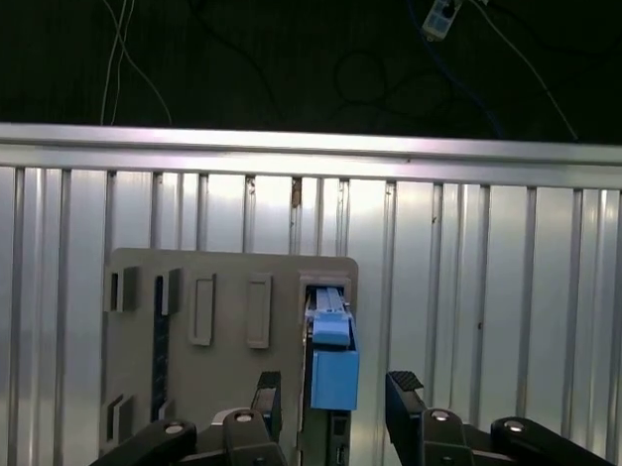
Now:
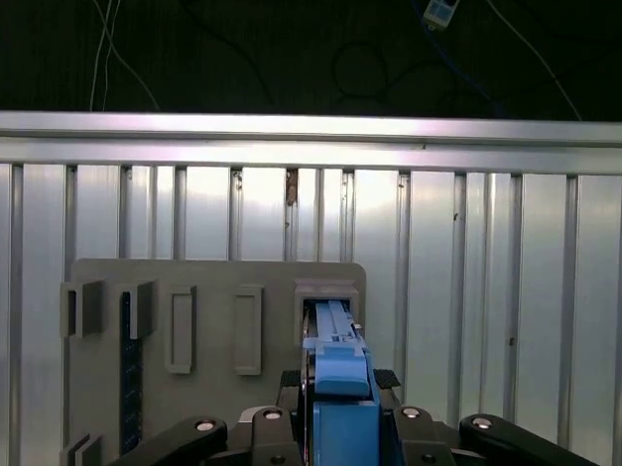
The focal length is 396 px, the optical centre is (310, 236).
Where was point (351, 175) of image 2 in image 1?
[347, 184]
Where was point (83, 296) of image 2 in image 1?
[124, 279]
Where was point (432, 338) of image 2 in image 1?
[412, 322]
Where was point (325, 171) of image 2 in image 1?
[325, 179]
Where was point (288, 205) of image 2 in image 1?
[293, 208]
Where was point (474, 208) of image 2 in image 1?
[449, 213]
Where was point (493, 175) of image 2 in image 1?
[465, 186]
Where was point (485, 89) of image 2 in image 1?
[480, 98]
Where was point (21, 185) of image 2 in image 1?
[68, 187]
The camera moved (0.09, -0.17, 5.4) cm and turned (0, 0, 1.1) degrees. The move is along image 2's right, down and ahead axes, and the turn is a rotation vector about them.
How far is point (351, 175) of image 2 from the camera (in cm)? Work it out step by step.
In image 1: (347, 184)
Lens distortion: small
With the camera's turn undone = (347, 184) rotated by (0, 0, -1.1) degrees = (346, 183)
Shift in y = 183 - 175 = 8 px, too small to triangulate
Estimated depth: about 28.4 cm
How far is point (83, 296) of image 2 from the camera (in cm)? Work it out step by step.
In image 1: (124, 279)
Lens distortion: small
With the camera's turn undone = (124, 279) rotated by (0, 0, -1.1) degrees = (125, 283)
Shift in x = 125 - 83 = 42 px
Pixels from centre = 125 - 310 = -185 px
Depth = (focal length * move right - pixels from centre * move ahead) / shift = (396 * 0.09 - (-185) * 5.4) / 42 = (35.64 - (-999)) / 42 = 1034.64 / 42 = 24.6 cm
